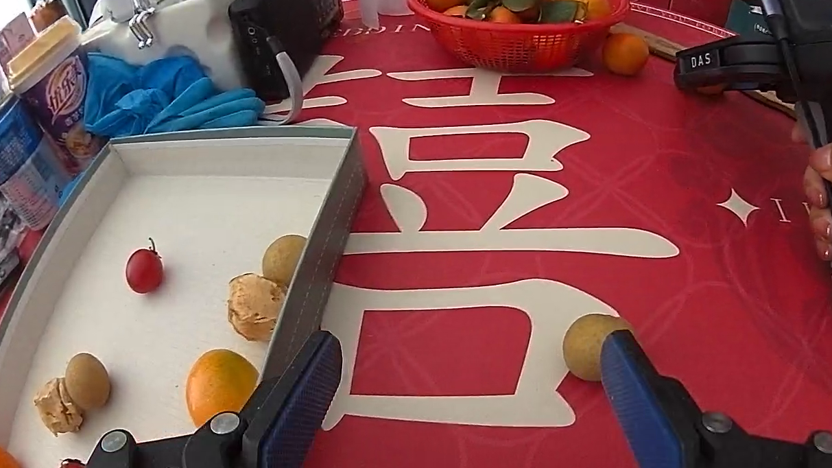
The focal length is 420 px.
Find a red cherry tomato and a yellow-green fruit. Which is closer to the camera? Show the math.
Red cherry tomato: pixel (143, 268), depth ≈ 16.1 cm
Yellow-green fruit: pixel (584, 336), depth ≈ 13.6 cm
Comparison: 13.6 < 16.1
Closer: yellow-green fruit
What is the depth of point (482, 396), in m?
0.15
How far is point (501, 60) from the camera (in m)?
0.26
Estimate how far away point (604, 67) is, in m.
0.29
